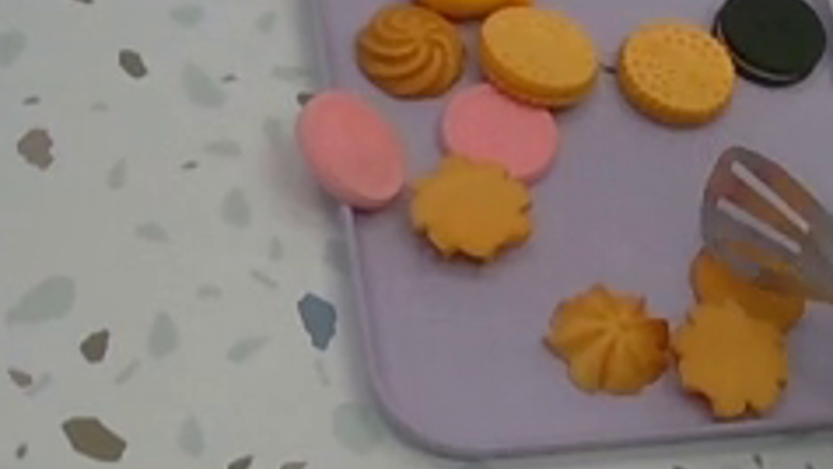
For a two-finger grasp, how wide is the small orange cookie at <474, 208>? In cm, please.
4.1 centimeters
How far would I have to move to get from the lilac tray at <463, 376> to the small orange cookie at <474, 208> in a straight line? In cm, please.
6.1 centimeters
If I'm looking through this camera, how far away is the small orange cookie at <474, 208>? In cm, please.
48.2 centimeters
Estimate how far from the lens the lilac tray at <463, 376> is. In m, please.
0.468 meters
